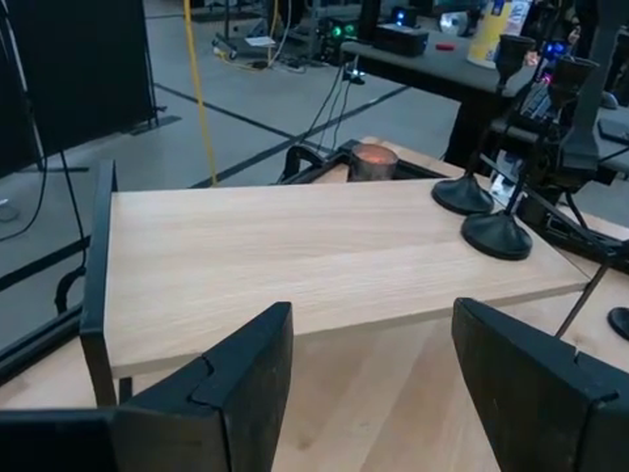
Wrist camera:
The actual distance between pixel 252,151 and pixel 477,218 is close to 251.8 centimetres.
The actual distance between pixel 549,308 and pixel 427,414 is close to 26.9 centimetres.
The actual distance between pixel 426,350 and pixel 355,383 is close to 9.8 centimetres.
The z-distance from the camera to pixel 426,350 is 47.1 centimetres.
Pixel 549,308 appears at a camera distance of 55.8 centimetres.
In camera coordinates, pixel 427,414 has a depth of 40.5 centimetres.
